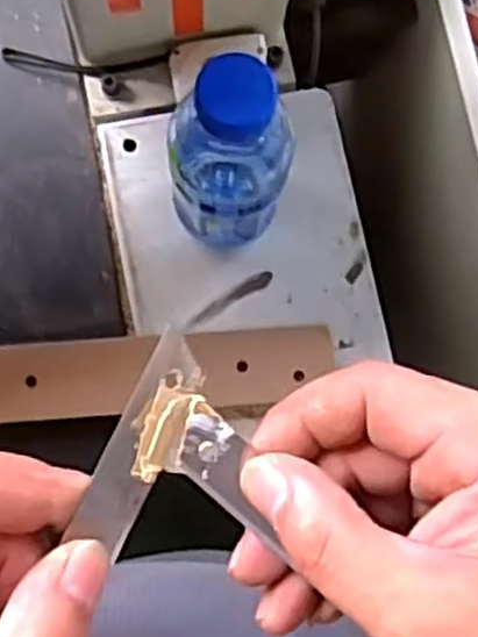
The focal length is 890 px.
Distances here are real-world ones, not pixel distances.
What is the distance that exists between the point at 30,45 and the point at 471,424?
1.685 ft

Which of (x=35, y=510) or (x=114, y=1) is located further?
(x=114, y=1)

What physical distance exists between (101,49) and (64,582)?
45.2cm

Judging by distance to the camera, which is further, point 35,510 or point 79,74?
point 79,74

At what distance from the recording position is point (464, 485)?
0.750 ft

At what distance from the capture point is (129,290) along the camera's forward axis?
2.016 feet

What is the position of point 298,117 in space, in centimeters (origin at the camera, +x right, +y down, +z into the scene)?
(4.2, -14.3, 62.9)

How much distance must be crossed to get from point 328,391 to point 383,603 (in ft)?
0.183

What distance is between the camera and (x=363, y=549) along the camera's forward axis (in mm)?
229

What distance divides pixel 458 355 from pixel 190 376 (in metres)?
0.573

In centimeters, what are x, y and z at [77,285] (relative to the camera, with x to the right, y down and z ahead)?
(-11.2, -2.3, 62.1)

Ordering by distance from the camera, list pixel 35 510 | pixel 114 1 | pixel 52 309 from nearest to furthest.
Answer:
pixel 35 510 < pixel 114 1 < pixel 52 309

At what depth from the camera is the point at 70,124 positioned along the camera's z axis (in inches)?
25.03

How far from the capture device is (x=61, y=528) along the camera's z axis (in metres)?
0.243

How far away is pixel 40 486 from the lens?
0.774ft

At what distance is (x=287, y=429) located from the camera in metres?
0.250

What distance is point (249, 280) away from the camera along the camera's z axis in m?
0.615

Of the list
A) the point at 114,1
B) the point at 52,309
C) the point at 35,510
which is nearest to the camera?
the point at 35,510

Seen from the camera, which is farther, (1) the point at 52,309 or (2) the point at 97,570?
(1) the point at 52,309

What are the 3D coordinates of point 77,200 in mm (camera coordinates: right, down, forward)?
(-114, -84, 629)

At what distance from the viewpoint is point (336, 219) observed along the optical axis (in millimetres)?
626

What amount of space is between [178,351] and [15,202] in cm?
41.3

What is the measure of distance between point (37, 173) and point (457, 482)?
18.43 inches
